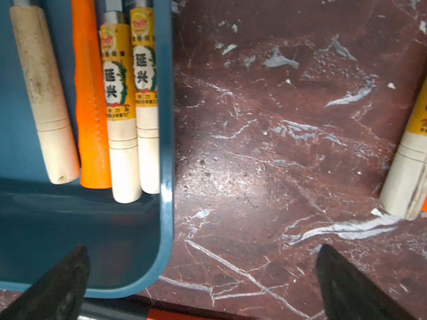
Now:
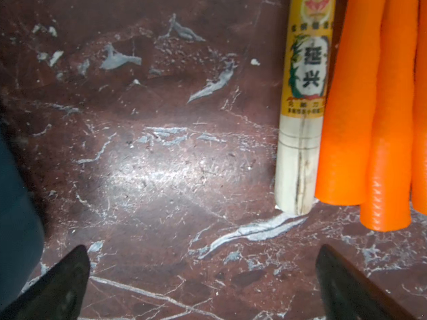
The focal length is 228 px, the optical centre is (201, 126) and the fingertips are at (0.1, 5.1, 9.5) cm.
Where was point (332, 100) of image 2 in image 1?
out of view
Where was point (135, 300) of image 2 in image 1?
[219, 270]
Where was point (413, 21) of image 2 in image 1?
out of view
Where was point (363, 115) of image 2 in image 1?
out of view
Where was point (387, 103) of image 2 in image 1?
out of view
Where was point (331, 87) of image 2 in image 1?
out of view
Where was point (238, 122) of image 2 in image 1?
[361, 132]
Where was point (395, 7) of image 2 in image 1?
out of view
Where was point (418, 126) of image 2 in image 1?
out of view
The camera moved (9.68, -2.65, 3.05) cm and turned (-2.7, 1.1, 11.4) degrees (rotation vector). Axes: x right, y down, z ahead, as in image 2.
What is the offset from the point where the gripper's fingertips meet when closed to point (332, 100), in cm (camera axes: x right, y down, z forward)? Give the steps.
In image 1: out of view, so can't triangulate
Depth by eye ≈ 13.4 cm
Right of the camera = (x - centre x) × depth / focal length = (332 - 201) × 13.4 / 228 = 7.7 cm
Down from the camera = (y - centre y) × depth / focal length = (100 - 126) × 13.4 / 228 = -1.5 cm
Offset = (right, down, depth) - fingertips = (7.7, -1.5, 13.4) - (0.1, 5.1, 9.5) = (7.6, -6.6, 3.9) cm
Between the fingers? no
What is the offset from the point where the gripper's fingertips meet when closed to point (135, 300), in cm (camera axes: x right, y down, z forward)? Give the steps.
In image 1: (219, 270)
Lens distortion: small
Corrected for the turn = (219, 270) rotated by (2.7, -1.1, -11.4) degrees = (240, 249)
Disparity in x = 240 - 135 = 105 px
Pixels from centre = 240 - 201 = 39 px
Depth = (focal length × move right - pixels from centre × move ahead) / disparity = (228 × 9.68 - 39 × 3.05) / 105 = (2207.04 - 118.95) / 105 = 2088.09 / 105 = 19.9 cm
Right of the camera ≈ -5.8 cm
Down from the camera ≈ 14.2 cm
Offset = (right, down, depth) - fingertips = (-5.8, 14.2, 19.9) - (0.1, 5.1, 9.5) = (-5.9, 9.1, 10.4) cm
Between the fingers? no
